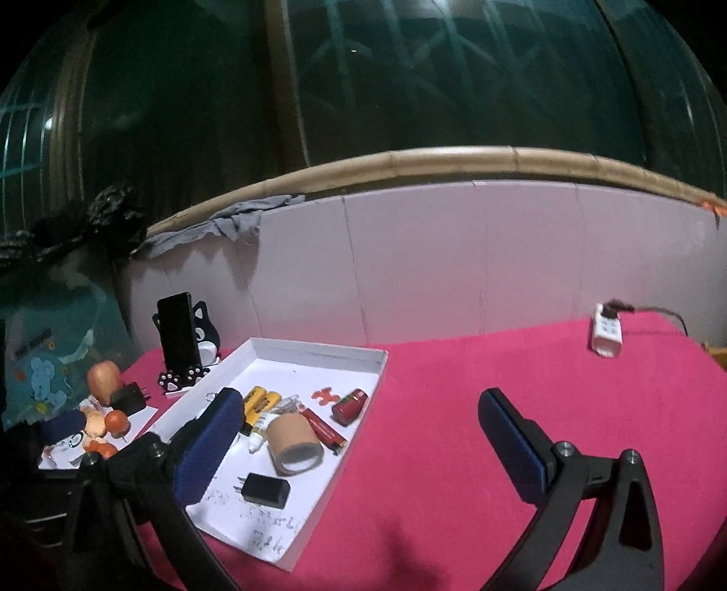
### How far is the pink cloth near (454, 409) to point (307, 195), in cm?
38.4 cm

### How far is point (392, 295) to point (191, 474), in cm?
39.7 cm

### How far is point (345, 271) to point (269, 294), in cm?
14.2 cm

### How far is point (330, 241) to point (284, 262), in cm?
8.5 cm

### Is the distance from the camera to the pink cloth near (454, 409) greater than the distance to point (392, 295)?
No

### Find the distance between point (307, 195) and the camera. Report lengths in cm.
42.6 cm

